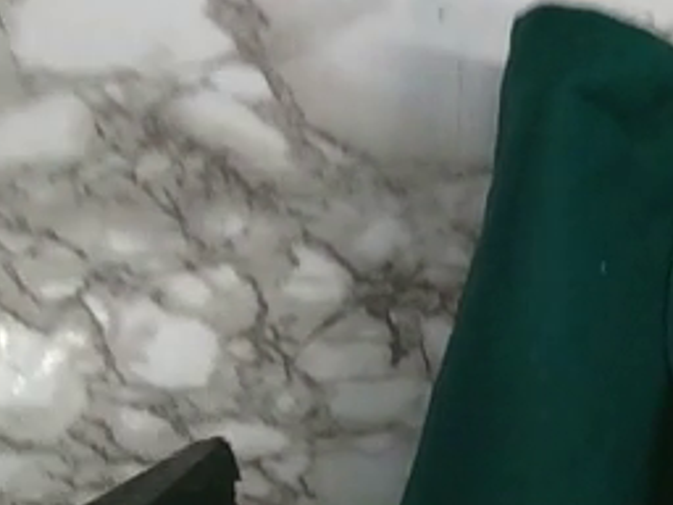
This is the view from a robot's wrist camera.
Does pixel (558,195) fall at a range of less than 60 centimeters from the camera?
yes
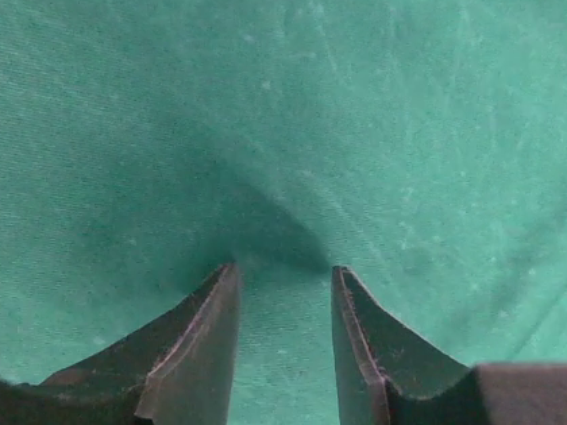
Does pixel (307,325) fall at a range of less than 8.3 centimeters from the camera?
no
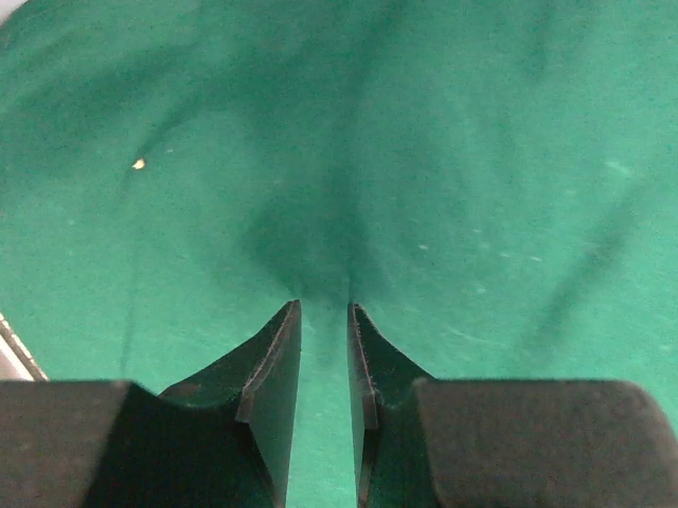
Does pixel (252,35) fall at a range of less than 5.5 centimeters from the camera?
no
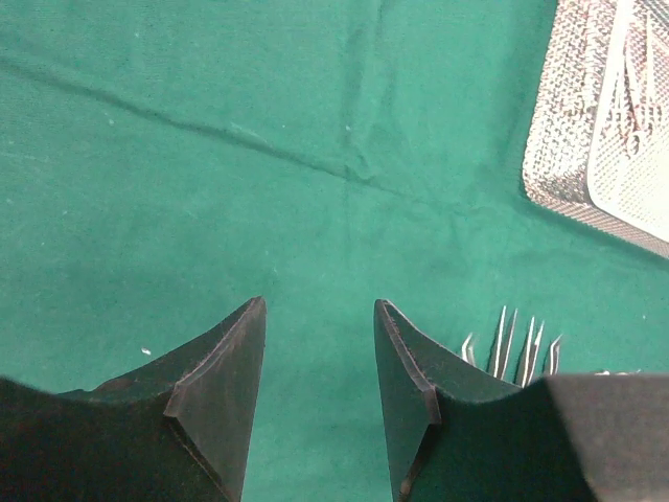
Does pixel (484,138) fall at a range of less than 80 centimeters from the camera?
yes
